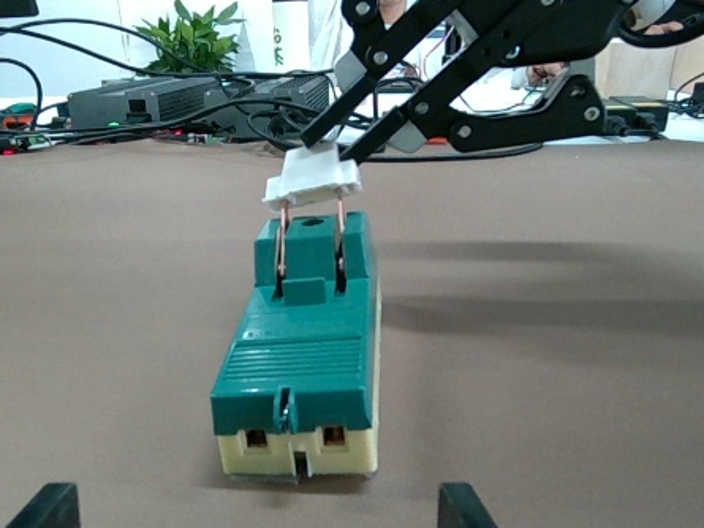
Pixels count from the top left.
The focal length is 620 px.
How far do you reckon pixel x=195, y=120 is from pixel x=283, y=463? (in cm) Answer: ~60.1cm
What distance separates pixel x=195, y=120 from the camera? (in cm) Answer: ~70.4cm
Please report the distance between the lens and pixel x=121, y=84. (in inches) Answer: ~31.7in
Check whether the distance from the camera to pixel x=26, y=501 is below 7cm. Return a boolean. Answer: False
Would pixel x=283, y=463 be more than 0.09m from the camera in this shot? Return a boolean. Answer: True
